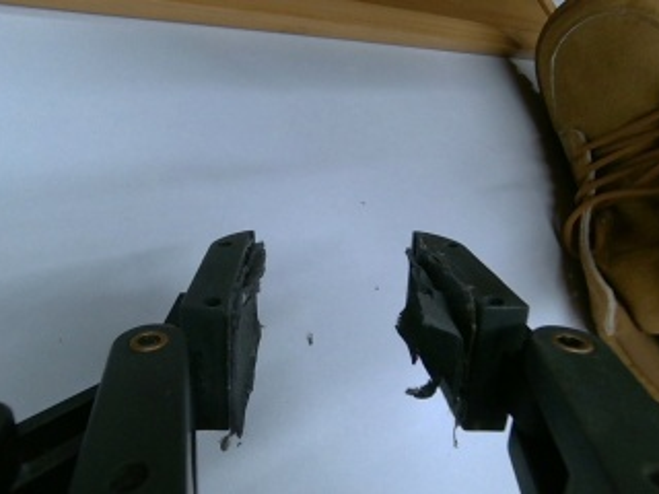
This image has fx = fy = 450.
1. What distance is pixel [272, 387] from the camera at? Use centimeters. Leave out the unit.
15.9
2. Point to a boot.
[653, 206]
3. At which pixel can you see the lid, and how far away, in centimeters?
not in view
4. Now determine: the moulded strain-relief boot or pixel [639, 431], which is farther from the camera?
no moulded strain-relief boot in this image
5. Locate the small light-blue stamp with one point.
no small light-blue stamp in view
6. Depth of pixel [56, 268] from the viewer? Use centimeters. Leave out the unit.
13.7
